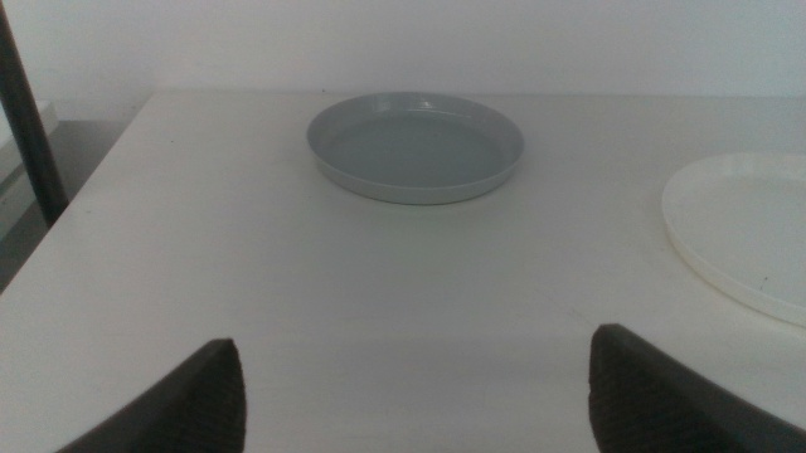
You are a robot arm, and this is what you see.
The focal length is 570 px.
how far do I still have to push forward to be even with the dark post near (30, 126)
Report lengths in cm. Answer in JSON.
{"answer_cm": 28.5}
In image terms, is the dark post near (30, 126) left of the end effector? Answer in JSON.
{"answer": true}
